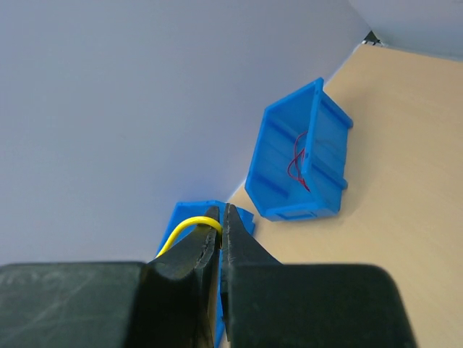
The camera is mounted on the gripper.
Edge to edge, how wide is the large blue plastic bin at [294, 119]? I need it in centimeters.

17.4 centimeters

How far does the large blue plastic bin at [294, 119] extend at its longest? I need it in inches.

9.9 inches

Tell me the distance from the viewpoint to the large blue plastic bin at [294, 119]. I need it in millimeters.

626 millimeters

